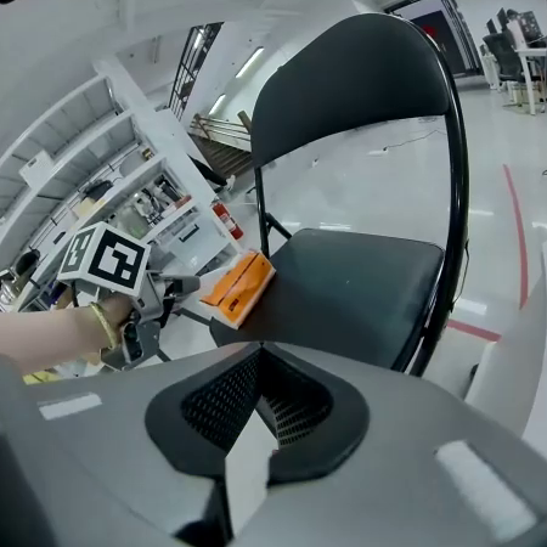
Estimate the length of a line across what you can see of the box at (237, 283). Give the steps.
True size ~ 8.8 cm
Opposite edges: (226, 272), (256, 302)
Apparent size = sqrt((256 - 226)**2 + (302 - 272)**2) = 42 px
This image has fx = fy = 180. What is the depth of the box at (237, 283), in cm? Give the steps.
Depth = focal length * true size / apparent size = 180 * 8.8 / 42 = 37.7 cm
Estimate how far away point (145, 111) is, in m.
1.24
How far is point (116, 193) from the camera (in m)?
1.03
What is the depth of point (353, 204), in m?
1.28
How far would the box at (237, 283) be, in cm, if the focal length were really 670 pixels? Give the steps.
Depth = focal length * true size / apparent size = 670 * 8.8 / 42 = 140.4 cm
